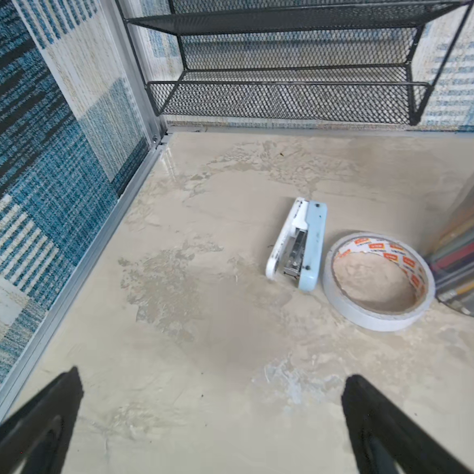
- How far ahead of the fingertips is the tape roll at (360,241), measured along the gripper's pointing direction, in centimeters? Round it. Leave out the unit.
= 19
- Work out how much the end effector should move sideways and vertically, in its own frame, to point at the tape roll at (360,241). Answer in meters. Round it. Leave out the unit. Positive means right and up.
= [0.15, -0.05]
